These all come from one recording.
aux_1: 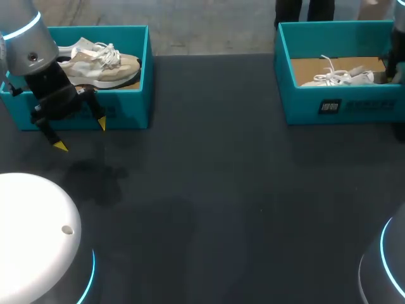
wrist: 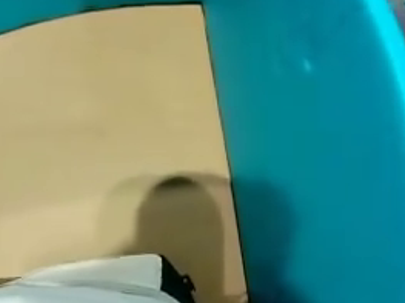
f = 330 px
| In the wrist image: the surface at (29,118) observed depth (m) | 0.180 |
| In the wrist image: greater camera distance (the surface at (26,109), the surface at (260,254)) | surface at (26,109) |
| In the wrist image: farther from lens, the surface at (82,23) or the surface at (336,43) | surface at (82,23) |
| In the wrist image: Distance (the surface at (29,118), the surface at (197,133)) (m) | 0.104 |
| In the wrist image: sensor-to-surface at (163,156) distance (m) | 0.186 |
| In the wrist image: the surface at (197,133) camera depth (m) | 0.194 |
